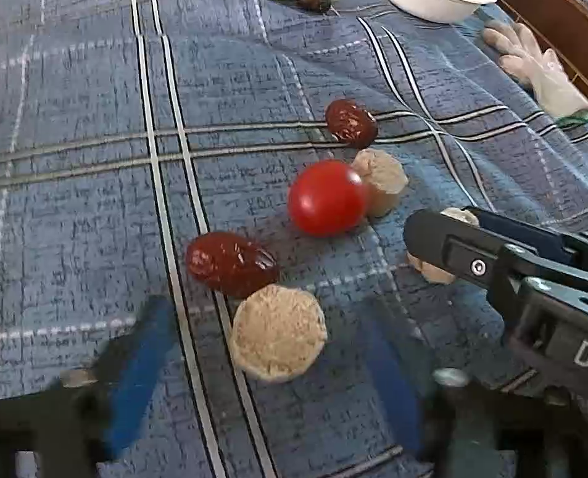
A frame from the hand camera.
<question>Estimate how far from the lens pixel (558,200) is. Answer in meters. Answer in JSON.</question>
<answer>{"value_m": 0.211}</answer>
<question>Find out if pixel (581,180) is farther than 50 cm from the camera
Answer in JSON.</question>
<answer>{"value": false}</answer>
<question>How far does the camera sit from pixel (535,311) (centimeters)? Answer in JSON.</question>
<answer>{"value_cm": 7.3}</answer>
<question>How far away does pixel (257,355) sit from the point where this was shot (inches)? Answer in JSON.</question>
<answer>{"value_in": 4.2}</answer>
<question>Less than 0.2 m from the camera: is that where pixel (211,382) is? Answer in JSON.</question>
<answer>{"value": true}</answer>
